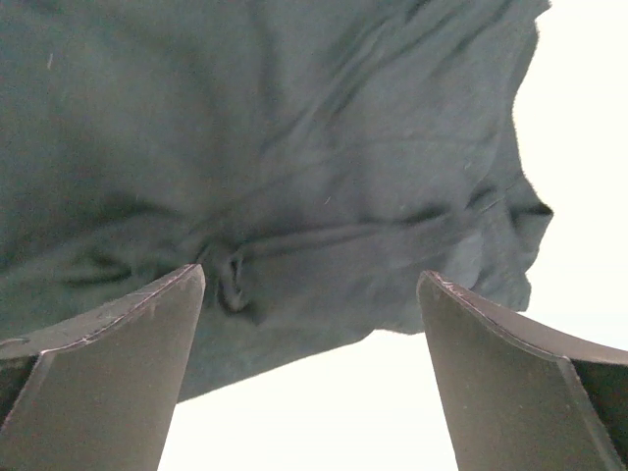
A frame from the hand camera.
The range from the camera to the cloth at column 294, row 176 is 0.20 metres.
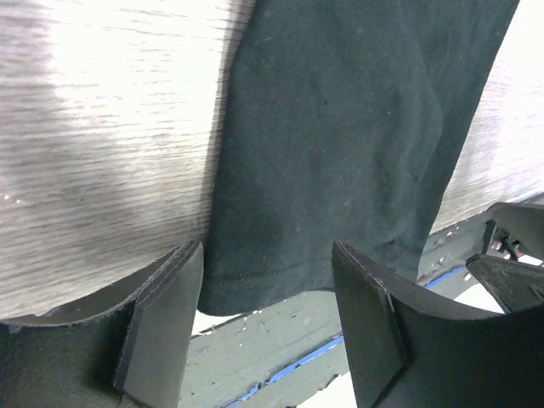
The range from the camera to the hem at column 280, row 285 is 0.19 metres.
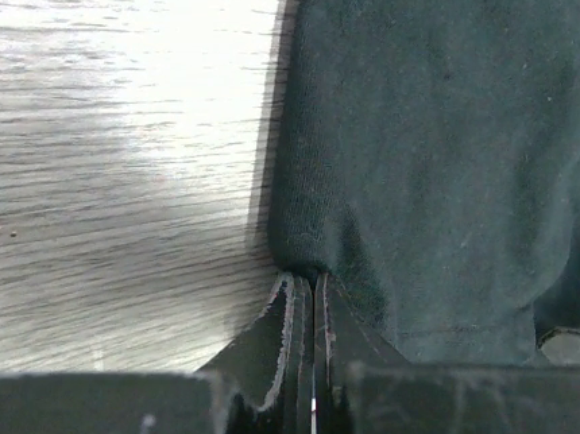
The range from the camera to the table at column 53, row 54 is 0.10 metres.
